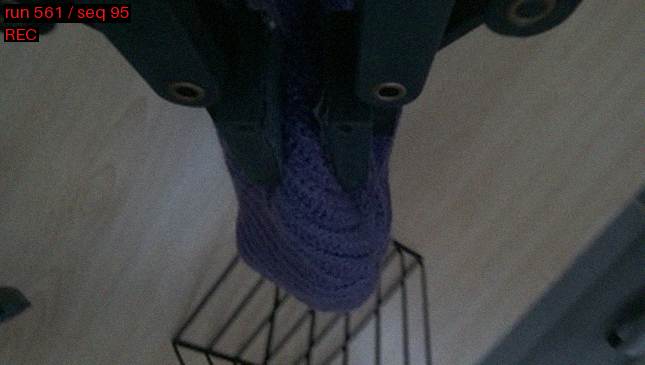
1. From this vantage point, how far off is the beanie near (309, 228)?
From the look of it, the beanie near (309, 228) is 11.0 centimetres from the camera.
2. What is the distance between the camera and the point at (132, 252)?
Looking through the camera, the point at (132, 252) is about 34.7 centimetres away.
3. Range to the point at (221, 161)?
The camera's distance to the point at (221, 161) comes out to 32.9 centimetres.
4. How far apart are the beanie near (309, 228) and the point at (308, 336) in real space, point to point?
The distance from the beanie near (309, 228) to the point at (308, 336) is 34.8 centimetres.
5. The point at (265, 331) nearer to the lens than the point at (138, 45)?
Nope
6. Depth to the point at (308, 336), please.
The z-distance from the camera to the point at (308, 336) is 42.6 centimetres.
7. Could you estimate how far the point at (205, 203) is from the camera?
The camera sees the point at (205, 203) at a depth of 34.2 centimetres.
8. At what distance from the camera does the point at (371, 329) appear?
Measured from the camera, the point at (371, 329) is 44.3 centimetres away.
